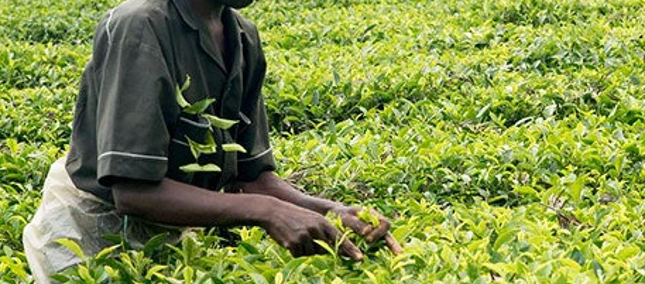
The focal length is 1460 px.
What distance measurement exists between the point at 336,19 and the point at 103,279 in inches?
273

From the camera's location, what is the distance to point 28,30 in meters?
10.8

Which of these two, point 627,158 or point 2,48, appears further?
point 2,48

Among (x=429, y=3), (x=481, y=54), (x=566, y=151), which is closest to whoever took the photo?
(x=566, y=151)

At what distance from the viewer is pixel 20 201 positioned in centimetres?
543

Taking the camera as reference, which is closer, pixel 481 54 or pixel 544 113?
pixel 544 113

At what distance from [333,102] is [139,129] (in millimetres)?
3653

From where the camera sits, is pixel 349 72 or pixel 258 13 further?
pixel 258 13

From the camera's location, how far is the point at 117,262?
384 cm

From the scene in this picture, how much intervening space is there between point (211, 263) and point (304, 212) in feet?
1.06

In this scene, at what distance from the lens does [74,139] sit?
3.88 meters

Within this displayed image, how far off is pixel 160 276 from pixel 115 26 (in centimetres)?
64

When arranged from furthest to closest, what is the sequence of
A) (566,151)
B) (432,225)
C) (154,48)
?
(566,151) > (432,225) > (154,48)

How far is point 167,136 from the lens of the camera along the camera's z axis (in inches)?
142

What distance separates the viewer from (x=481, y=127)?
21.1ft

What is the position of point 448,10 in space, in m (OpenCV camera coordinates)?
(0.90, -0.95, 10.46)

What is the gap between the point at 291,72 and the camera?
25.7 feet

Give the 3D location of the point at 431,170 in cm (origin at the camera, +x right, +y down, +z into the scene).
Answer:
(41, 11, 547)

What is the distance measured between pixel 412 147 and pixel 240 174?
1761mm

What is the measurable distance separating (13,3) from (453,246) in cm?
917

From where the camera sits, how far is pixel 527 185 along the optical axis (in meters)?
5.03

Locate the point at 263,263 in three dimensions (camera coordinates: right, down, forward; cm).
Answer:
(-15, 31, 378)

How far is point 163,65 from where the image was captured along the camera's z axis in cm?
365
